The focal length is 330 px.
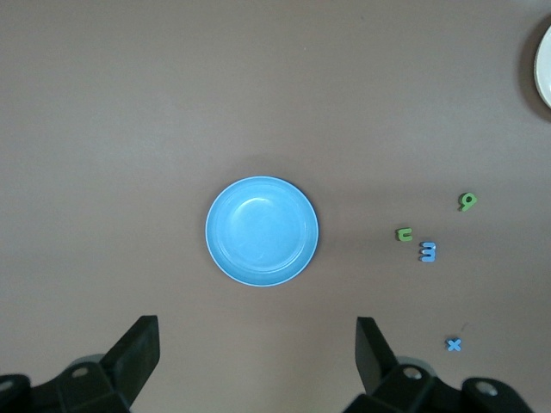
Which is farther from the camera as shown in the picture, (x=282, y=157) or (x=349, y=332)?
(x=349, y=332)

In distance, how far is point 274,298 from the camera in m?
0.634

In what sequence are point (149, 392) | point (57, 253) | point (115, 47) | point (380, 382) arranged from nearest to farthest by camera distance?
point (380, 382) < point (115, 47) < point (57, 253) < point (149, 392)

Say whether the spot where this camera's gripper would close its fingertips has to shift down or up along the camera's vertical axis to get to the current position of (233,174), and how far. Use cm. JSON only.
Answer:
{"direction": "up", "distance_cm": 12.7}

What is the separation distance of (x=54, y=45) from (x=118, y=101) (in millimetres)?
140

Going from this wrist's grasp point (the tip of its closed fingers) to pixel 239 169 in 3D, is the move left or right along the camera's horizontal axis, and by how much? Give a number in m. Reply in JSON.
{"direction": "left", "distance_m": 0.059}

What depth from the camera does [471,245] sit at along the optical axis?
62.2 cm

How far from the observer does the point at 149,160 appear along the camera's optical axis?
59.6 cm

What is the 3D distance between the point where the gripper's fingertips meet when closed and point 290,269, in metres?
0.447

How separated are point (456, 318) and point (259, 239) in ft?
1.351

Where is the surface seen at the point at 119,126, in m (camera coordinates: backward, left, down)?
(-0.588, 0.282, -0.148)

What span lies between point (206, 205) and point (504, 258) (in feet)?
1.867

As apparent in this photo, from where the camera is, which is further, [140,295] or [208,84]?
[140,295]

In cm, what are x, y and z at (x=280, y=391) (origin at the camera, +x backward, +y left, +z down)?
(-66.2, -0.4, 36.1)

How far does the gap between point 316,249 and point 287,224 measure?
72 mm

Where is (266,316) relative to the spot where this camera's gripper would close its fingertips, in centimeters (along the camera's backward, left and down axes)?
(-47.5, 1.2, 14.1)

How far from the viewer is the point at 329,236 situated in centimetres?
61.7

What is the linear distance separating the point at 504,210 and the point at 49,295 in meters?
0.871

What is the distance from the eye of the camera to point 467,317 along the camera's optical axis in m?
0.641

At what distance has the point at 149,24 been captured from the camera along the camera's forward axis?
564 millimetres

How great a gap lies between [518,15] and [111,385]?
0.759 m

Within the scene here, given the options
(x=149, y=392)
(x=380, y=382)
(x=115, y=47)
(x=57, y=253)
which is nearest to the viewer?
(x=380, y=382)

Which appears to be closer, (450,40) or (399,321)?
(450,40)

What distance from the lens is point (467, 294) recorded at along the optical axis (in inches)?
24.99

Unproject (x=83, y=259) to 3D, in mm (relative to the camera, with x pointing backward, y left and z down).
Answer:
(-621, 366, 92)

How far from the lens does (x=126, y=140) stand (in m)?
0.591

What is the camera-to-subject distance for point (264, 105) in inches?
23.00
